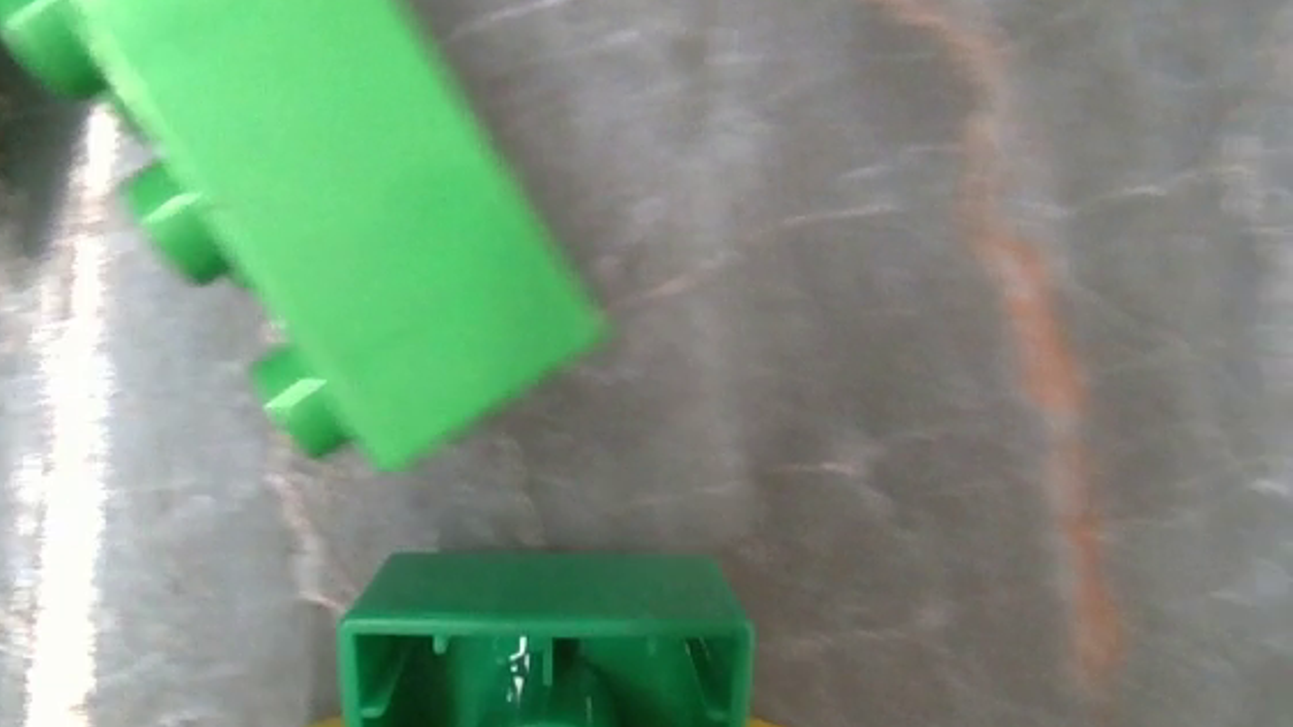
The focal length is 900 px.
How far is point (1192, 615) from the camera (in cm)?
10.8
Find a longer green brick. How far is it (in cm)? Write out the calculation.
Position in the image: (353, 205)
Edge pixels: (134, 188), (411, 14)
Size in pixels = √((411 − 134)² + (188 − 14)²) = 327 px
Actual size ≈ 2.3 cm
Depth = focal length × actual size / size in pixels = 900 × 2.3 / 327 = 6.3 cm
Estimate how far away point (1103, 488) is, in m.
0.105
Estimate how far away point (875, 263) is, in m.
0.099
